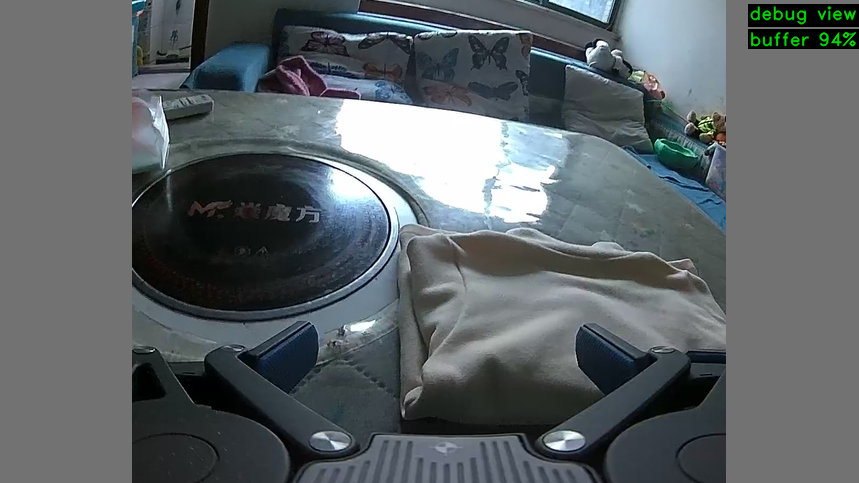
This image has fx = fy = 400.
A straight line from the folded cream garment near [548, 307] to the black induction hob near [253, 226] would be 23.0 centimeters long.
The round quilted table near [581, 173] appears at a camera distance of 54.6 centimeters.
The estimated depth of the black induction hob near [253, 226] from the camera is 30.3 centimeters.
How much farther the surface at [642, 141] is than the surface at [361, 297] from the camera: 177.2 centimeters.
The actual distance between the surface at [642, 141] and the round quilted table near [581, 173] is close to 185.9 centimeters.
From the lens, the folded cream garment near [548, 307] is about 24.3 centimeters away.
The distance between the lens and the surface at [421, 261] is 25.9 centimeters.
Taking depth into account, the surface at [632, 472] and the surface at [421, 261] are 21.5 centimeters apart.
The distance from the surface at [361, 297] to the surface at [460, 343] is 9.0 centimeters.
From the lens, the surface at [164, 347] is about 19.1 centimeters away.
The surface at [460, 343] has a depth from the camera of 20.0 centimeters.
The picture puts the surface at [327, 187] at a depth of 37.4 centimeters.
